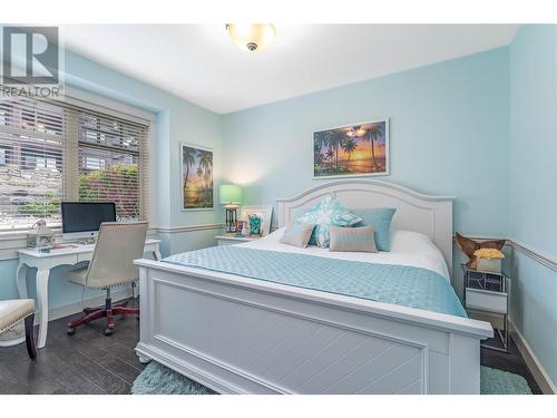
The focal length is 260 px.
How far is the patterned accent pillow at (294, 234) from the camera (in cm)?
243.2
